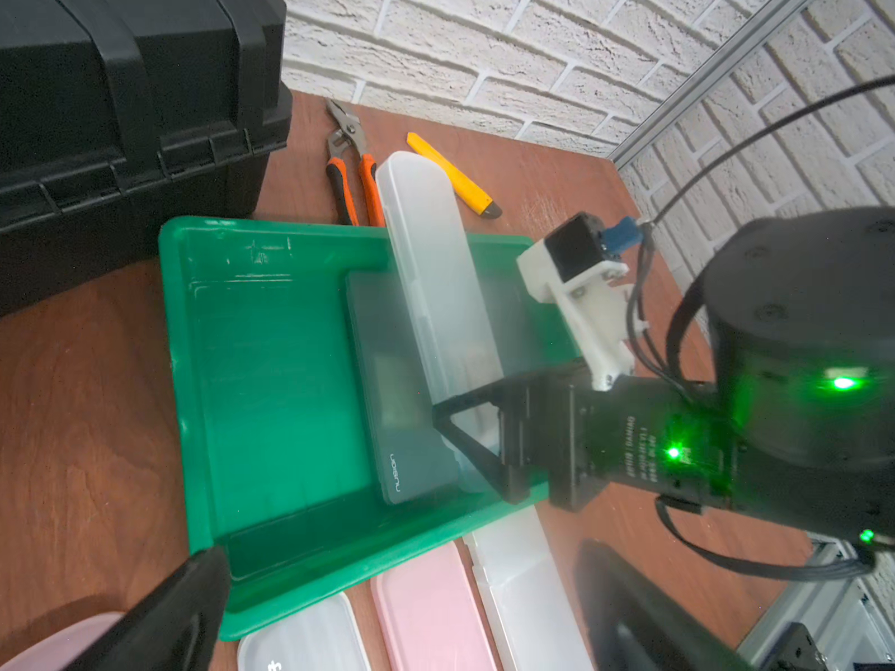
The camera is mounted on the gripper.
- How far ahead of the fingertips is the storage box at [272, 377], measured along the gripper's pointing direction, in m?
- Approx. 0.198 m.
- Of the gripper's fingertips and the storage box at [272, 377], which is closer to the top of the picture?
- The storage box at [272, 377].
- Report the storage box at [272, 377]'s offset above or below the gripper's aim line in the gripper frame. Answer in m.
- Down 0.071 m.
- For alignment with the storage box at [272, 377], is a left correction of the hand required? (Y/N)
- Y
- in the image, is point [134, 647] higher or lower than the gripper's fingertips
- Lower.
